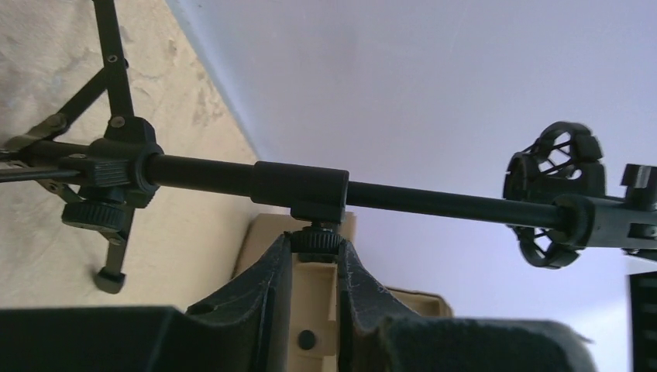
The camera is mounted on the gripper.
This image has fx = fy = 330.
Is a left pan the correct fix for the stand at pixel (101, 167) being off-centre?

yes

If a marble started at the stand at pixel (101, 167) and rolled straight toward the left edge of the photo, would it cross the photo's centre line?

no

